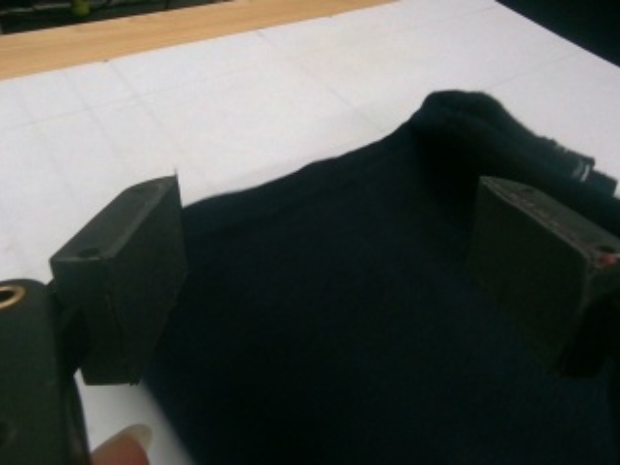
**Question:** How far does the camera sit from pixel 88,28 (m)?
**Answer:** Depth: 0.34 metres.

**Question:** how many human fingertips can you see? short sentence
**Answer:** There is one fingertip in view.

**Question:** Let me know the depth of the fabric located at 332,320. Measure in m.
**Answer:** The depth is 0.17 metres.

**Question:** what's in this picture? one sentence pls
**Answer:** Two dark gripper jaws are over a piece of dark navy cloth on a white surface, with a wooden strip along the back and a fingertip at the bottom left.

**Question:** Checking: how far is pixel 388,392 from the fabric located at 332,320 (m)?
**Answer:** Straight line: 0.03 metres.

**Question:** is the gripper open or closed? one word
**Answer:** Open

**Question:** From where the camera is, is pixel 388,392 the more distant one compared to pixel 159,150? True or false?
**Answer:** false

